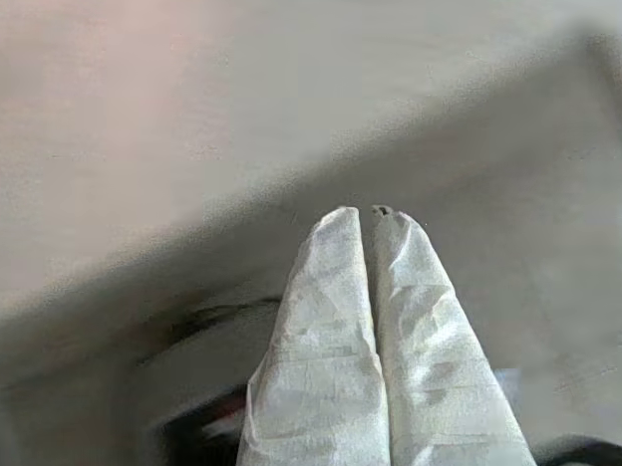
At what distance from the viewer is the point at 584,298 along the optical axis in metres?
0.327

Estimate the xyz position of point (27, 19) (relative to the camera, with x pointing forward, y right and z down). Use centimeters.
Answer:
(36.5, -16.0, -12.1)

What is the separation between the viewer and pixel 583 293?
327 mm

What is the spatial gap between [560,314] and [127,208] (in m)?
0.238

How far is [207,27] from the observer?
1.153 feet

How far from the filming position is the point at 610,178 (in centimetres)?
32.6

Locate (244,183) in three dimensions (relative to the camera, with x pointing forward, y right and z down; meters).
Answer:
(0.347, -0.036, -0.026)

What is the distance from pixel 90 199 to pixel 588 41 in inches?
10.84

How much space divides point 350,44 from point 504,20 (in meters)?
0.079

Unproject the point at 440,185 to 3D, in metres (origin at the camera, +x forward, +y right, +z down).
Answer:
(0.337, 0.067, -0.024)

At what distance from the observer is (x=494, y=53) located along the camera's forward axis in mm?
333

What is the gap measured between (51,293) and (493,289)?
0.244 meters

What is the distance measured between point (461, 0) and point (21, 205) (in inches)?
10.37

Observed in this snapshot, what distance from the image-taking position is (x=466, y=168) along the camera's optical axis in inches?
13.20

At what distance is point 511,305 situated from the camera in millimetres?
332

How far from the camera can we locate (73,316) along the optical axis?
0.365 m

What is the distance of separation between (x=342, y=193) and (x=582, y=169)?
12.2 cm

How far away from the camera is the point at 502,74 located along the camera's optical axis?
0.332 meters
